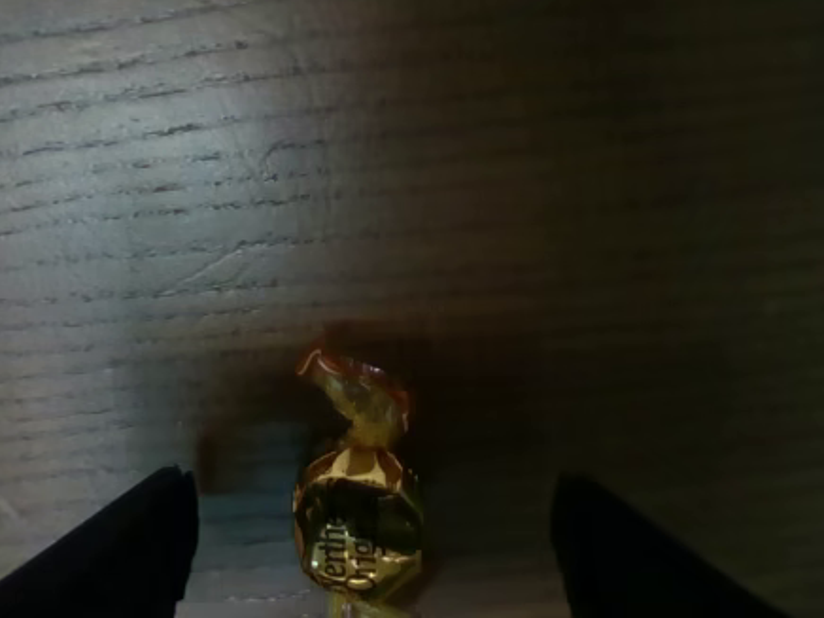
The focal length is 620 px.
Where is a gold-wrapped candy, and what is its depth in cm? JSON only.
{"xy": [358, 513], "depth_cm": 8.9}
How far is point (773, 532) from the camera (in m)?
0.114
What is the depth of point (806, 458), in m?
0.110
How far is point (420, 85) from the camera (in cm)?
9.1
